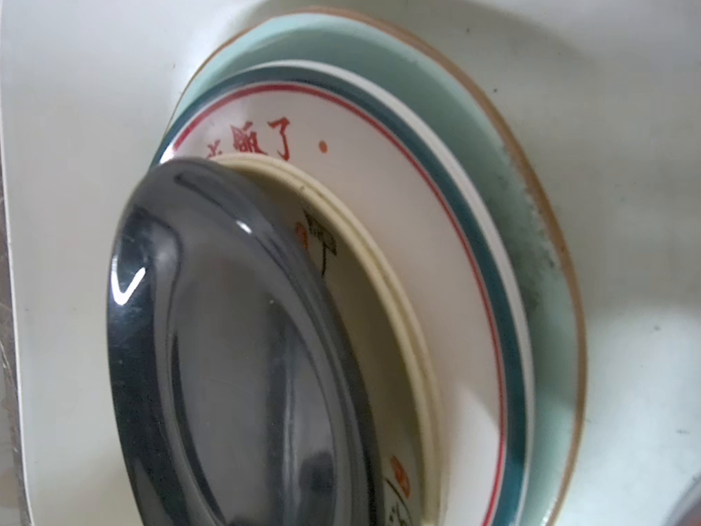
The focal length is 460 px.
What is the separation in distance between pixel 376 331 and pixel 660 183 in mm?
72

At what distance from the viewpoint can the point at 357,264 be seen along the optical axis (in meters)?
0.115

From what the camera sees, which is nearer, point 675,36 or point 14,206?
point 675,36

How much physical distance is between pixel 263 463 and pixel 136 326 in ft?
0.200

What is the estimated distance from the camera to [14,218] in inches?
7.14

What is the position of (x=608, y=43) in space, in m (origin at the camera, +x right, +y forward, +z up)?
(0.059, 0.112, 0.047)

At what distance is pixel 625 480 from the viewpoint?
0.383 feet

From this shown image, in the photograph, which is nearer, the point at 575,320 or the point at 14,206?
the point at 575,320

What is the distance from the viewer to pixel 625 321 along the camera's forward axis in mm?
115

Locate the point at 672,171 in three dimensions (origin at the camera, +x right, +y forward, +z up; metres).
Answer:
(0.072, 0.107, 0.019)

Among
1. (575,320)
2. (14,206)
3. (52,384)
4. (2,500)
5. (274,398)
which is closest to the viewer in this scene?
(575,320)

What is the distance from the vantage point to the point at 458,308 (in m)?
0.109

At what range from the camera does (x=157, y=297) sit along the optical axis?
142mm

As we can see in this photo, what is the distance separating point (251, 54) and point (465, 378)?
4.36 inches

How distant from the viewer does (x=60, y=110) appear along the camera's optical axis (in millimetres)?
183

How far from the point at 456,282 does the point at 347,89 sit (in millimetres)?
54

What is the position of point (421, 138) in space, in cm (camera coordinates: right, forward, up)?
(1.6, 11.0, 2.6)

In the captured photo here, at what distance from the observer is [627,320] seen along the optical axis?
0.376ft

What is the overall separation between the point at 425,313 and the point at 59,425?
192 mm

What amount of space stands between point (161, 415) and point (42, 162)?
10.7 cm

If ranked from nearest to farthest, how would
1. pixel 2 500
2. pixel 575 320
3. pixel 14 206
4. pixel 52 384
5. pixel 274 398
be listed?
pixel 575 320
pixel 274 398
pixel 14 206
pixel 52 384
pixel 2 500

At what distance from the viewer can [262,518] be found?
0.435 ft

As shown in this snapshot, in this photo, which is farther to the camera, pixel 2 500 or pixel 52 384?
pixel 2 500
